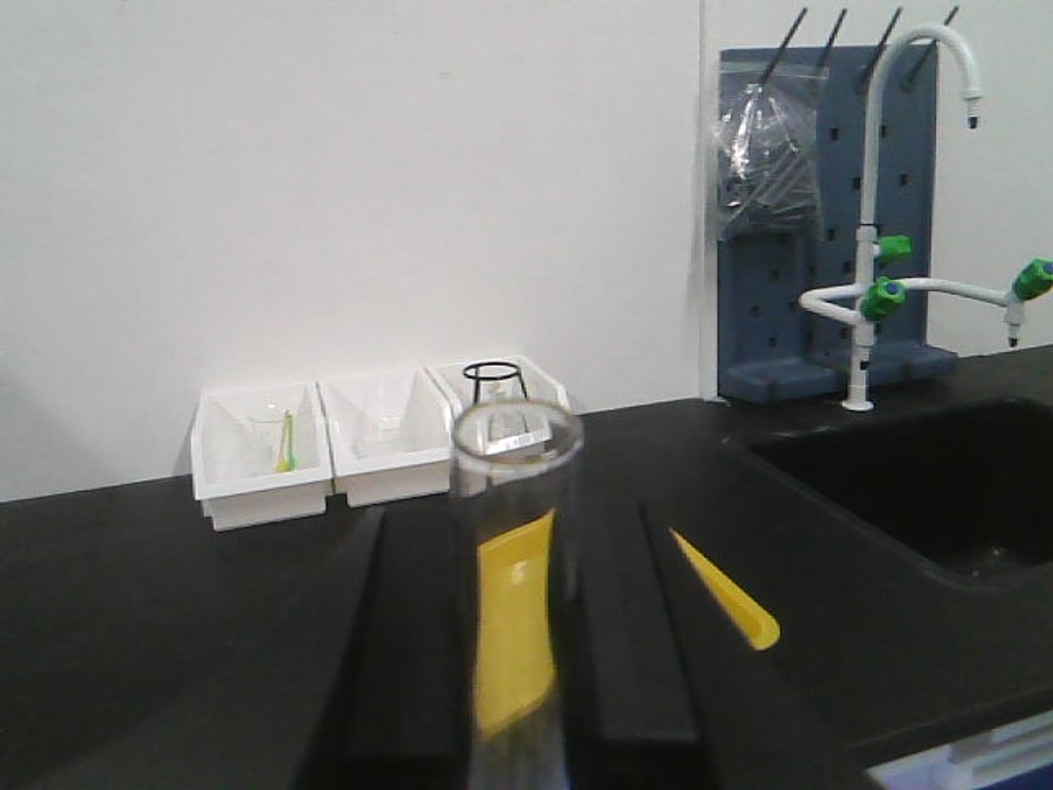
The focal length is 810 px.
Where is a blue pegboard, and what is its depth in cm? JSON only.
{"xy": [783, 353], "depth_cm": 136.9}
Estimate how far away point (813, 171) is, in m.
1.24
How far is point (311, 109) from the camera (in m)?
1.08
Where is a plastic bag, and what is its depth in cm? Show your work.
Position in the image: (765, 127)
Opposite edges: (765, 231), (772, 73)
Size in the image = sqrt((772 - 765)^2 + (231 - 73)^2) = 158 px
Physical size ≈ 23.9 cm
Depth = focal length * physical size / size in the image = 810 * 23.9 / 158 = 122.5 cm
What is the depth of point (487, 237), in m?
1.20
